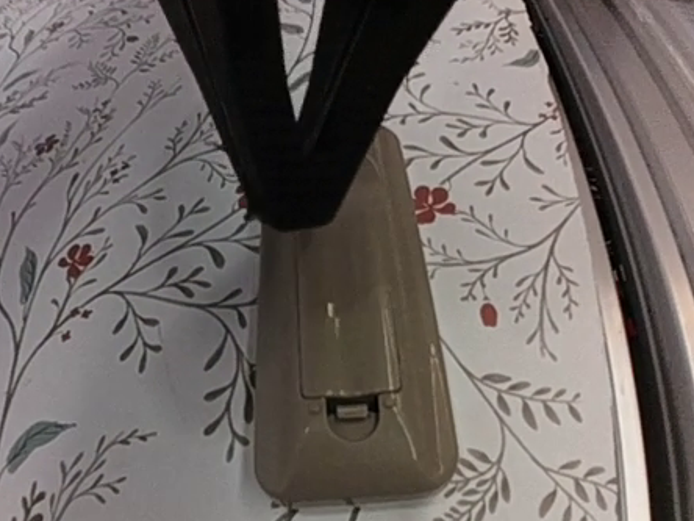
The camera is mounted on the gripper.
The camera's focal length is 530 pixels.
1. Say the depth of the point at (x=27, y=452). Use centimeters.
Approximately 13.5 centimetres
2. The point at (x=477, y=412) or the point at (x=580, y=520): which one is farther away from the camera?
The point at (x=477, y=412)
3. Say the depth of the point at (x=585, y=190). Use centimeters.
Approximately 19.8 centimetres
